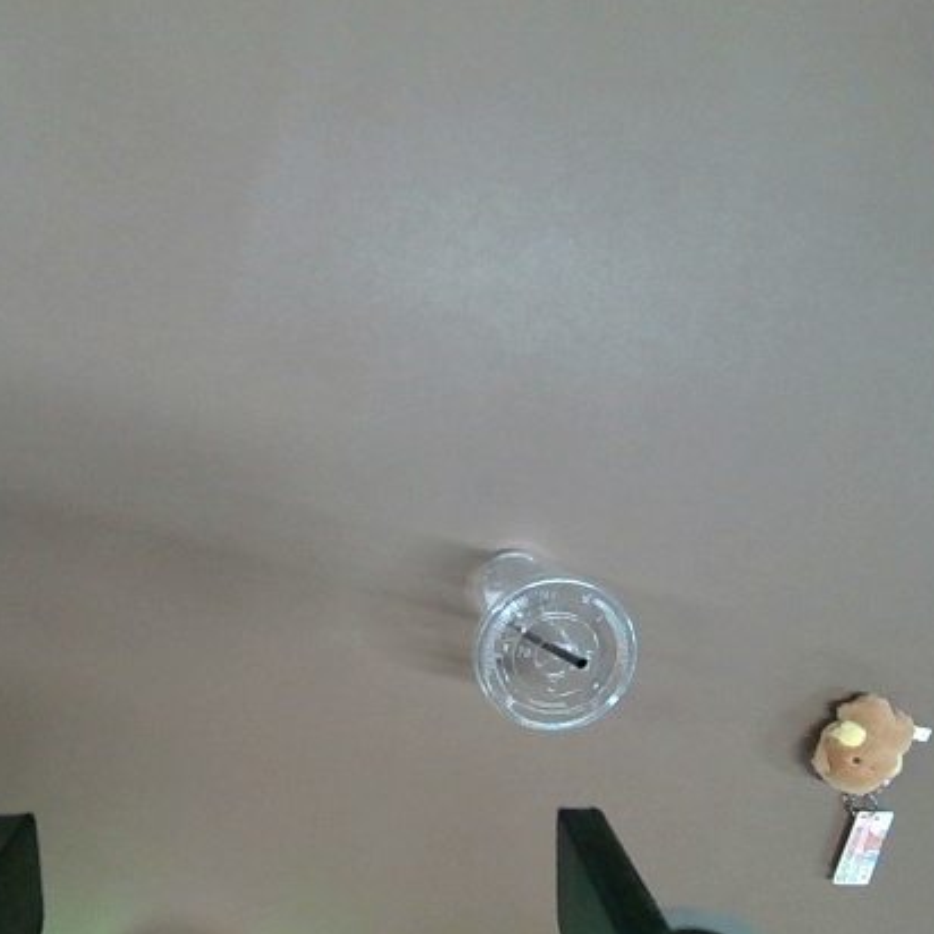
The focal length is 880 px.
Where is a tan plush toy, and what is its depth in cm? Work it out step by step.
Position in the image: (862, 746)
Edge pixels: (837, 787), (891, 706)
Span in the image = √((891 − 837)² + (787 − 706)²) = 97 px
Actual span ≈ 7.5 cm
Distance from the camera = focal length × actual span / span in the image = 880 × 7.5 / 97 = 68.0 cm
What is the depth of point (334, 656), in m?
0.68
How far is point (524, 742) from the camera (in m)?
0.70
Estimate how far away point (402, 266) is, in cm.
62.1
